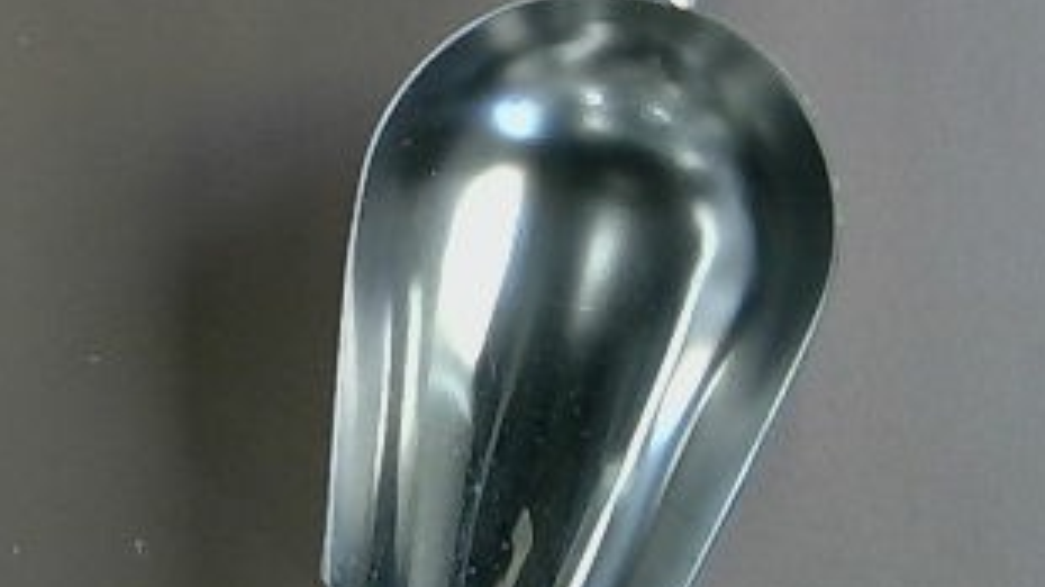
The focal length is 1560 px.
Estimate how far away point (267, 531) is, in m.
0.342
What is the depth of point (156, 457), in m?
0.346
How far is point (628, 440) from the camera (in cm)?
32.1
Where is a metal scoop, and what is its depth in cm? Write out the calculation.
Pixel: (591, 251)
Edge pixels: (394, 104), (819, 154)
Size in pixels = √((819 − 394)² + (154 − 104)²) = 428 px
Actual size ≈ 8.5 cm
Depth = focal length × actual size / size in pixels = 1560 × 8.5 / 428 = 31.0 cm
